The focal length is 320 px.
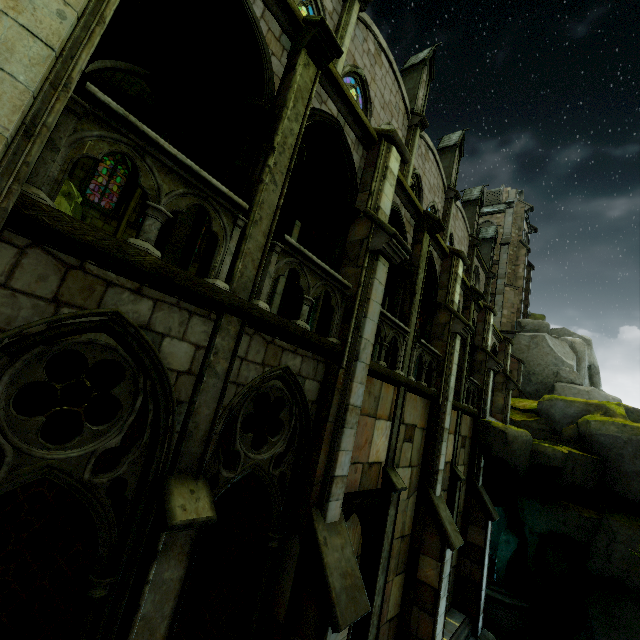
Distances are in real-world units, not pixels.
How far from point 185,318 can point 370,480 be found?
6.31m

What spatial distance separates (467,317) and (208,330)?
12.9 metres

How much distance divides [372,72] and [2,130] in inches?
586

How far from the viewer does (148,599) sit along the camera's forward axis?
360 cm

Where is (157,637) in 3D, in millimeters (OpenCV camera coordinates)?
(-1875, 3663, 3691)

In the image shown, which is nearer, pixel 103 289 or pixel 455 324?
pixel 103 289

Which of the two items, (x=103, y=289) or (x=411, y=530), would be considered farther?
(x=411, y=530)

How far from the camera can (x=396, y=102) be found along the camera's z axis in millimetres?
15148

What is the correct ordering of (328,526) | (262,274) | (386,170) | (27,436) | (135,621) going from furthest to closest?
1. (386,170)
2. (328,526)
3. (262,274)
4. (135,621)
5. (27,436)

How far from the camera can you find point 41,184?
9.79 feet

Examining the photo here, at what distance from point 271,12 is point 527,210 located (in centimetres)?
3619

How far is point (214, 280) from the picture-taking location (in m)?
4.35

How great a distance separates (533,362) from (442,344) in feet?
66.9

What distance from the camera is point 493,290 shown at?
31844 millimetres

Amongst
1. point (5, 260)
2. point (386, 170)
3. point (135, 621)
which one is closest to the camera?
point (5, 260)

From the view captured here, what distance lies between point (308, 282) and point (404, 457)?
6.55m

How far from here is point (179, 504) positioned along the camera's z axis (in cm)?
383

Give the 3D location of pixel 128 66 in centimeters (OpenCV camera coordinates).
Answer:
(-388, -514, 648)

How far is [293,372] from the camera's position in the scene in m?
5.69

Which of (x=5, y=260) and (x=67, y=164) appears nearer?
(x=5, y=260)

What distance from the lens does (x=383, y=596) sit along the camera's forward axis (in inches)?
314

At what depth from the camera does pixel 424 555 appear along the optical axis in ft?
31.8

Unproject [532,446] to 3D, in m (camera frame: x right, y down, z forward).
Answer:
(10.58, 6.30, 15.93)
